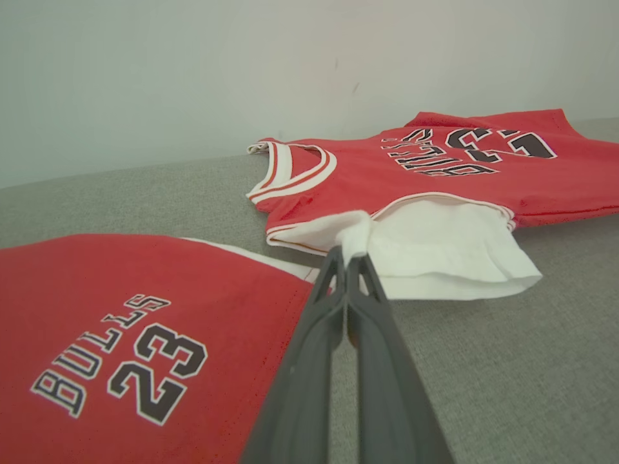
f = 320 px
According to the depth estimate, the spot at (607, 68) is 551 millimetres from the camera.
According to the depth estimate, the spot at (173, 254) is 178 millimetres from the camera.
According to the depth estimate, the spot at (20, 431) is 127 millimetres from the camera.
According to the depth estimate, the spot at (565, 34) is 480 millimetres from the camera.
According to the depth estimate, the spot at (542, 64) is 509 millimetres from the camera.
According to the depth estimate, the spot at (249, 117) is 450 millimetres from the camera.
